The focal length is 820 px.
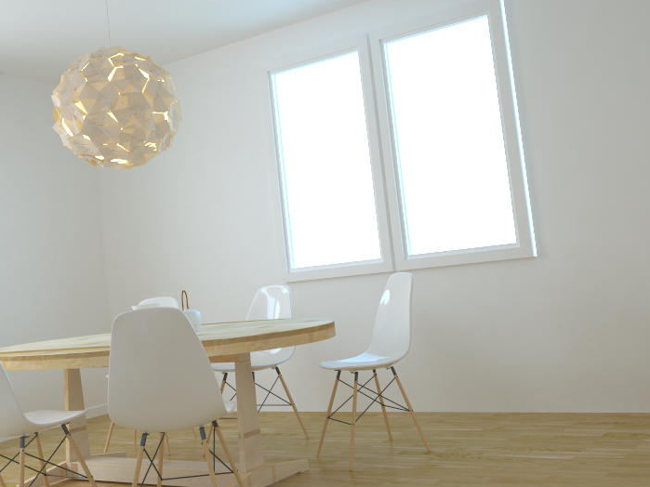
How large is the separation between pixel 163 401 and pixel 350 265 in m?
2.59

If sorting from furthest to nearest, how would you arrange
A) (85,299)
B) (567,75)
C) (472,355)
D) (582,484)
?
(85,299)
(472,355)
(567,75)
(582,484)

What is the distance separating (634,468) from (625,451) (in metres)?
0.30

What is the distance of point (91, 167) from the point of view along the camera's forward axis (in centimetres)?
697

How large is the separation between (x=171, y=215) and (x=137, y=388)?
141 inches

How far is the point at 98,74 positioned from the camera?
4.02 metres

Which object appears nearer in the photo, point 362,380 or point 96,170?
point 362,380

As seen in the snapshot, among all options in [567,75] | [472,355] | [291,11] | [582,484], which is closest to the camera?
[582,484]

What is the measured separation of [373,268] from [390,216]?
36 centimetres

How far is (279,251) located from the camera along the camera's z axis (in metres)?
5.85

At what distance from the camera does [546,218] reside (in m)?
4.73

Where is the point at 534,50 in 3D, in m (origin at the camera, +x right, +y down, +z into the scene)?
(1.23, -1.14, 4.72)

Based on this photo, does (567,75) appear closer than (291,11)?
Yes

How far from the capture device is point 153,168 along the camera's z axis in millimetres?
6628

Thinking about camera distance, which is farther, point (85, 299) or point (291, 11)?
point (85, 299)

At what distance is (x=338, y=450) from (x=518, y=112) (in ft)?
7.16

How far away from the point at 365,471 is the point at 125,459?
1.33 meters

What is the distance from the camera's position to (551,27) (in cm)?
465

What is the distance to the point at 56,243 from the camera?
21.8 feet

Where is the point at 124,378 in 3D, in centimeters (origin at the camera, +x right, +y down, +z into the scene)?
(-73, 49, 308)

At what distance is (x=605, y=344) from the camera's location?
457cm

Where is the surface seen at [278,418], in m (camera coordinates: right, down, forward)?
(-0.31, 1.17, 5.67)

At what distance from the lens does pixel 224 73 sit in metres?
6.15
